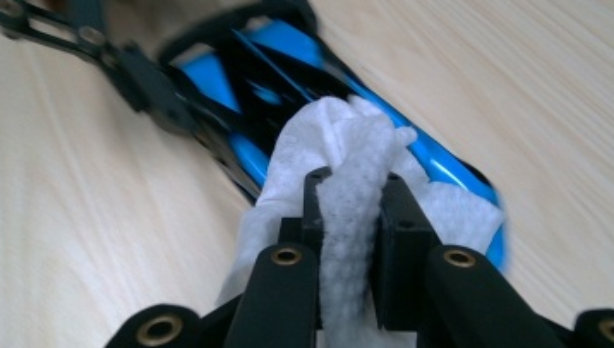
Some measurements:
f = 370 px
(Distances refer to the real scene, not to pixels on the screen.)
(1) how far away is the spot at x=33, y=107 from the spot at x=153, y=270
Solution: 4 inches
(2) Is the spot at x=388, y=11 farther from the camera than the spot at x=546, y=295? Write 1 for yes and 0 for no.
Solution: 1
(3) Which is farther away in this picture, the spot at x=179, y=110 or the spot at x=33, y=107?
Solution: the spot at x=33, y=107
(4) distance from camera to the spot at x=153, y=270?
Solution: 5 inches
